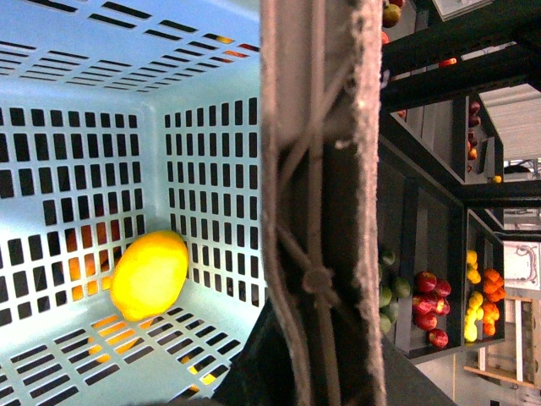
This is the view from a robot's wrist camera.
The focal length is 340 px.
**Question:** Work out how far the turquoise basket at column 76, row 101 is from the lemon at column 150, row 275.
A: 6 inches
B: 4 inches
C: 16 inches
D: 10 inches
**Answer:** A

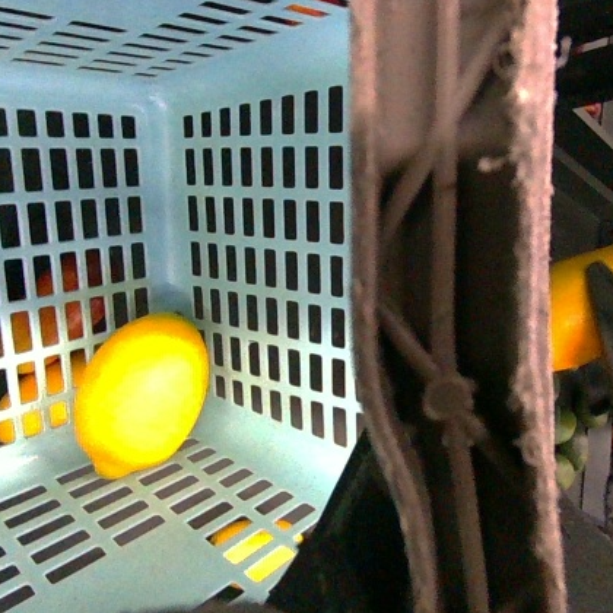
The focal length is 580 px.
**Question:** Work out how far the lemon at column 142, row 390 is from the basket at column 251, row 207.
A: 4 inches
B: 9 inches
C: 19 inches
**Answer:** A

